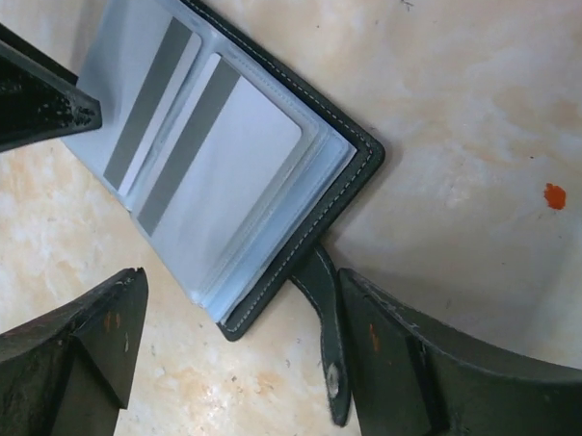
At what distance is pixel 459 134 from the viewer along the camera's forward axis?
132 mm

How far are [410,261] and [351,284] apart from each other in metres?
0.03

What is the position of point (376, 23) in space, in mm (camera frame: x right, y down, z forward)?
(28, -64, 141)

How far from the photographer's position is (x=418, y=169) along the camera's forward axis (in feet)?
0.46

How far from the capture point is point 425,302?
14.1 centimetres

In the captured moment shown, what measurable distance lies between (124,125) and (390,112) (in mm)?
125

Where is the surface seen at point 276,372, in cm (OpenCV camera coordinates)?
(-0.7, 6.5, 17.5)

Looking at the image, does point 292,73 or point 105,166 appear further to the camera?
point 105,166

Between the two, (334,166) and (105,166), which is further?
(105,166)

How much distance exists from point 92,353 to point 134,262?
13.0 cm

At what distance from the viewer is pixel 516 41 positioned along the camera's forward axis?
0.401 ft

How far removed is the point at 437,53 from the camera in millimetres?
133

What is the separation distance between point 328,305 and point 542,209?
7.4 centimetres

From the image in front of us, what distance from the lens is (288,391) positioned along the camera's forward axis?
0.17 metres

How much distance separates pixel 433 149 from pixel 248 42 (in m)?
0.08

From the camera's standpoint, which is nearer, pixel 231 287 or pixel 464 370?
pixel 464 370

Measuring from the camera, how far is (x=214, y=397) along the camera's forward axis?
194 mm

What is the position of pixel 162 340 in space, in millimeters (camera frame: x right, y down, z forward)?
(-67, 63, 209)

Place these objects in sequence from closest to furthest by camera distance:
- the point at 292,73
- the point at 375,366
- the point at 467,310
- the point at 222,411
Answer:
the point at 375,366 < the point at 467,310 < the point at 292,73 < the point at 222,411

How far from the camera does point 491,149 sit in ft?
0.42

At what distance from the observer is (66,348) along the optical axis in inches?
3.10

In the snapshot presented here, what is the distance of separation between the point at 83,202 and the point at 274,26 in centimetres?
15.2

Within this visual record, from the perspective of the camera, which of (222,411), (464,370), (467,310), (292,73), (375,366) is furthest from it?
(222,411)
